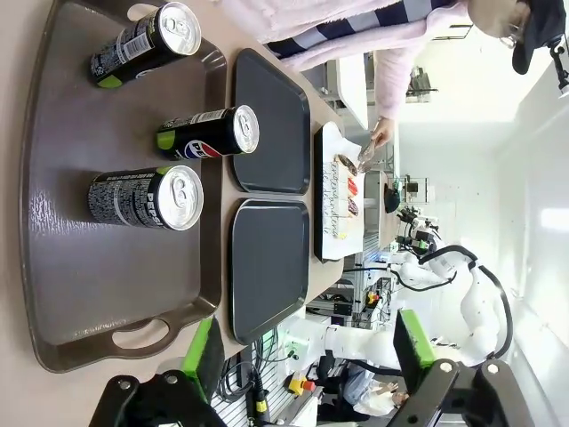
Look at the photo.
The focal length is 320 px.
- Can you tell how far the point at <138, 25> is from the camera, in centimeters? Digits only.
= 21.9
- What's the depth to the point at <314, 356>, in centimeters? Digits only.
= 109.4
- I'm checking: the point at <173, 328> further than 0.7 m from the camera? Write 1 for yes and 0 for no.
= 0
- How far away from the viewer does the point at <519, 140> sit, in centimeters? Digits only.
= 368.0
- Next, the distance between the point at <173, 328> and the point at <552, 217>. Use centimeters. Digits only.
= 437.5
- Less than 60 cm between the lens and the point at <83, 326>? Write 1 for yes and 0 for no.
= 1
